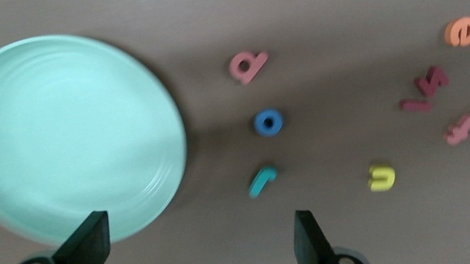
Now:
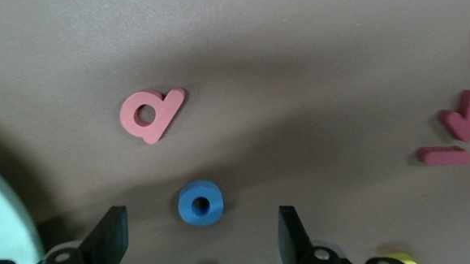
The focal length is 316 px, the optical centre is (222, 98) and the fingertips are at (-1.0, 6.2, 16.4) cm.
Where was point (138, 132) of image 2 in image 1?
[238, 76]
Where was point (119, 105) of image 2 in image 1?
[229, 59]
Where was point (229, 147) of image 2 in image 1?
[288, 89]
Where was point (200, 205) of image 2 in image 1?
[268, 123]
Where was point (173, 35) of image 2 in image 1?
[264, 21]
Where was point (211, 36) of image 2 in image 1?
[285, 22]
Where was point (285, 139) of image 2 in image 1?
[321, 87]
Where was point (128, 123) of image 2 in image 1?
[234, 71]
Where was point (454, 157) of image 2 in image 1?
[421, 107]
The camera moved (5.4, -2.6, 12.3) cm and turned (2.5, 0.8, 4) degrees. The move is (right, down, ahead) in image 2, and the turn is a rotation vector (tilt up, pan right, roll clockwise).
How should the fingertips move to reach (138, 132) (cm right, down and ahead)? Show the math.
Same point in image 1: (238, 76)
Lens distortion: small
Corrected for the turn = (238, 76) rotated by (-2.5, -0.8, -4) degrees = (232, 89)
Shift in x = 232 - 138 = 94 px
Pixels from centre = 232 - 222 = 10 px
Depth = (focal length * move right - pixels from centre * move ahead) / shift = (316 * 5.4 - 10 * 12.3) / 94 = (1706.4 - 123) / 94 = 1583.4 / 94 = 16.8 cm
Right of the camera = (x - centre x) * depth / focal length = (138 - 222) * 16.8 / 316 = -4.5 cm
Down from the camera = (y - centre y) * depth / focal length = (132 - 98) * 16.8 / 316 = 1.8 cm
From the fingertips = (right, down, depth) - fingertips = (-4.5, 1.8, 16.8) - (-1.0, 6.2, 16.4) = (-3.5, -4.4, 0.4) cm
If I closed now, would that point be between the fingertips? no
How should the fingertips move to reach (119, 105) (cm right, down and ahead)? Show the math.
Same point in image 1: (229, 59)
Lens distortion: small
Corrected for the turn = (229, 59) rotated by (-2.5, -0.8, -4) degrees = (222, 73)
Shift in x = 222 - 119 = 103 px
Pixels from centre = 222 - 222 = 0 px
Depth = (focal length * move right - pixels from centre * move ahead) / shift = (316 * 5.4 - 0 * 12.3) / 103 = (1706.4 - 0) / 103 = 1706.4 / 103 = 16.6 cm
Right of the camera = (x - centre x) * depth / focal length = (119 - 222) * 16.6 / 316 = -5.4 cm
Down from the camera = (y - centre y) * depth / focal length = (105 - 98) * 16.6 / 316 = 0.4 cm
From the fingertips = (right, down, depth) - fingertips = (-5.4, 0.4, 16.6) - (-1.0, 6.2, 16.4) = (-4.4, -5.8, 0.2) cm
If I closed now, would that point be between the fingertips? no
